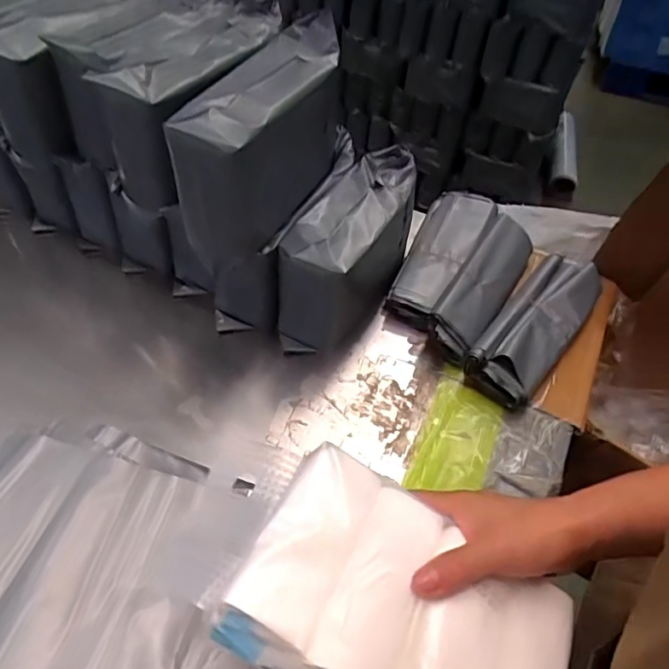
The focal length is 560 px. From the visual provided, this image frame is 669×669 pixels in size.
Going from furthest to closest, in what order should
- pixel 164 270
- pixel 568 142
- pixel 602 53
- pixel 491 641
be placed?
pixel 568 142
pixel 602 53
pixel 164 270
pixel 491 641

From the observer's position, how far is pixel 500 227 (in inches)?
23.98

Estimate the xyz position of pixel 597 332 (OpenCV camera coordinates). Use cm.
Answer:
(28.6, -0.2, 61.3)

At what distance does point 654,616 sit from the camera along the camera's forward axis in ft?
0.88

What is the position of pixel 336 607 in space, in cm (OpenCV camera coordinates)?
(0.1, 14.8, 30.5)

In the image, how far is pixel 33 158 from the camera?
1.986 feet

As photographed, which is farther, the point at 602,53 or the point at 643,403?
the point at 602,53

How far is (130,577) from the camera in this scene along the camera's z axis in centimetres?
43.5

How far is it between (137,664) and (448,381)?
36.4 centimetres

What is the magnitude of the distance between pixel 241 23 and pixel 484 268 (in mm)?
346

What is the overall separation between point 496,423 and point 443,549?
22.7 centimetres

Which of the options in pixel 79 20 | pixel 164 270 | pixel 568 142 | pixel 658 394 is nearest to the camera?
pixel 79 20

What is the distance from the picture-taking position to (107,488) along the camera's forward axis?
479mm

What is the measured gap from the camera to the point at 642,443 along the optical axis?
76.8 centimetres

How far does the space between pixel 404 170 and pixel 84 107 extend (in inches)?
12.42

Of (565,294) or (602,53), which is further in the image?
(602,53)

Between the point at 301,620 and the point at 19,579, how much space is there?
275 mm

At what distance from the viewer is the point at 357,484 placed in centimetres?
35.5

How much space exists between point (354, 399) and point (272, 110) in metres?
0.28

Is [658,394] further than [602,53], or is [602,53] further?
[602,53]

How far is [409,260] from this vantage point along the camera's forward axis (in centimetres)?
63.4

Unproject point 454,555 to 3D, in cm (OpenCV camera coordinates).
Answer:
(7.0, 13.0, 33.1)

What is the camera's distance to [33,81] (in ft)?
1.74
